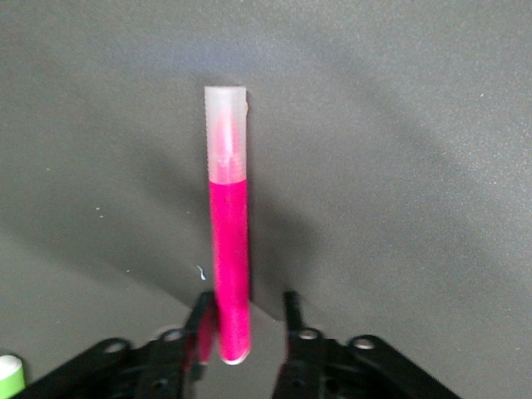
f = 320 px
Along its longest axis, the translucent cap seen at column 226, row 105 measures 4 centimeters.
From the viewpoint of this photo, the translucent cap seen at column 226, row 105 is 12 centimeters away.
